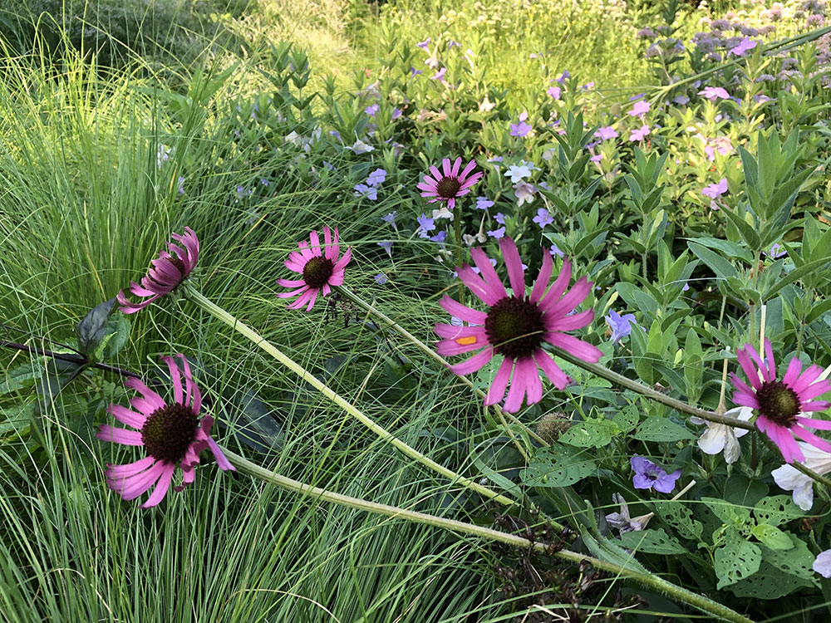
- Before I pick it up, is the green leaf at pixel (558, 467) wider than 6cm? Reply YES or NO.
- NO
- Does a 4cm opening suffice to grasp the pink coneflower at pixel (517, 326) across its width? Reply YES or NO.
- NO
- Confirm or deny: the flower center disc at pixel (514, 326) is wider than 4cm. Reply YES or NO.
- NO
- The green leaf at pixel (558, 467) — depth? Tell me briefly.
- Depth: 53.3cm.
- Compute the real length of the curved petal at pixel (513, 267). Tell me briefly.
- Looks like 2.9cm.
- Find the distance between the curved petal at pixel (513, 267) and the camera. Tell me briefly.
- 43.7cm.
